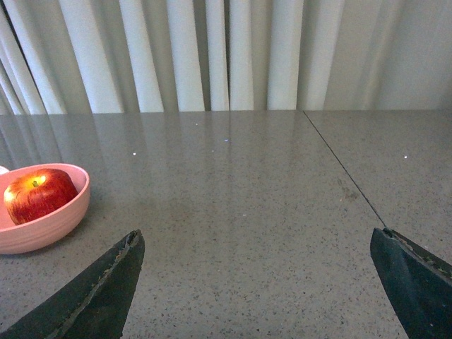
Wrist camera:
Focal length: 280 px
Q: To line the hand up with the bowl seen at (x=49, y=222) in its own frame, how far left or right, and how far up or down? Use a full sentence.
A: The in-plane displacement from the gripper axis to the bowl seen at (x=49, y=222) amounts to 17.8 cm to the left and 10.5 cm down.
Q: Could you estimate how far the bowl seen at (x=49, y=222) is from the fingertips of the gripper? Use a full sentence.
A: The bowl seen at (x=49, y=222) is located 24.5 cm from the end effector's fingertips.
